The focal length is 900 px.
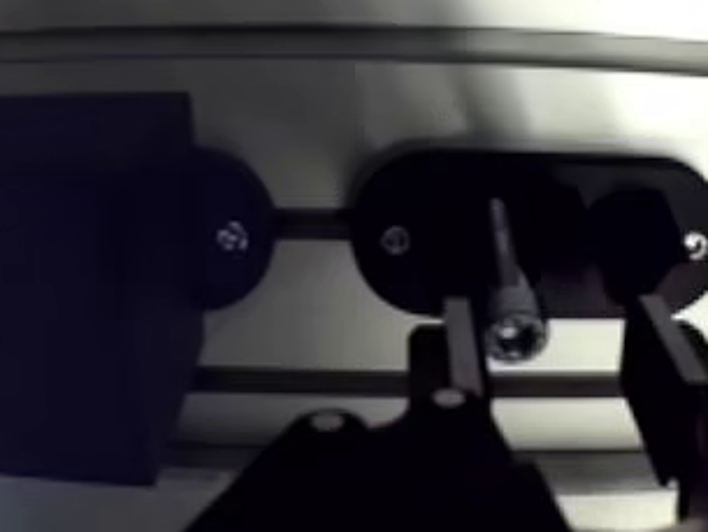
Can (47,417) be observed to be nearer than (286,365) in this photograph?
Yes

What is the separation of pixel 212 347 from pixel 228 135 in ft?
0.210

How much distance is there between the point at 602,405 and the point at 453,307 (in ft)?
0.369

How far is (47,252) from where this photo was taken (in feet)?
0.572

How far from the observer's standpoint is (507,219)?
22.5cm

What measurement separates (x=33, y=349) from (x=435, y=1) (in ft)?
0.419

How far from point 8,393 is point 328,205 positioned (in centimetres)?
9.9

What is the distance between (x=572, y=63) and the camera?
22.6 cm

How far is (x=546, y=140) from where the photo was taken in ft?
0.759

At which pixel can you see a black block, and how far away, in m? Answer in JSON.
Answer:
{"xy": [10, 300], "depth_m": 0.179}

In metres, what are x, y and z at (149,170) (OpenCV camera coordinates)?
(-0.045, -0.021, 0.193)

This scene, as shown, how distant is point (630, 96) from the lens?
22.6cm

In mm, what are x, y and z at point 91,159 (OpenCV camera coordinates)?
(-55, -22, 179)

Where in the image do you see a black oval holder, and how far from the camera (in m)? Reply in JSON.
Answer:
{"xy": [428, 235], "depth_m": 0.233}

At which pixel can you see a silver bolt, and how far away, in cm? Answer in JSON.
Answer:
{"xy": [509, 284], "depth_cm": 20.0}

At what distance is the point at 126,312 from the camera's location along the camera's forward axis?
180mm

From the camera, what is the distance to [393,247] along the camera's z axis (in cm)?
23.5

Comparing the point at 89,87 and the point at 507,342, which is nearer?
the point at 507,342

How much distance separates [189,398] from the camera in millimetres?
268

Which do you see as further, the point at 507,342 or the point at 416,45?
the point at 416,45
